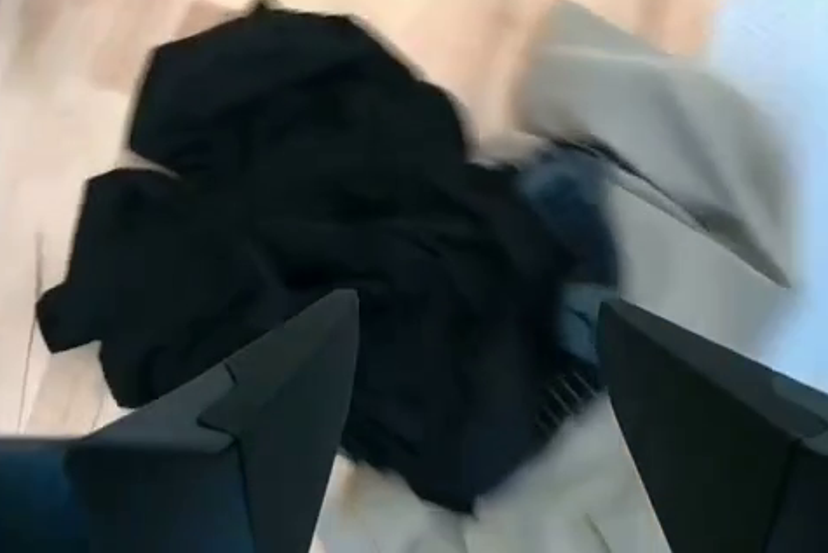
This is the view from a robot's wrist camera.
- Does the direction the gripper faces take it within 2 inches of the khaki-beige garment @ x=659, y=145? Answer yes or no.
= No.
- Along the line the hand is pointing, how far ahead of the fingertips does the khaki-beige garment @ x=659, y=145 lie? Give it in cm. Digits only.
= 22.7
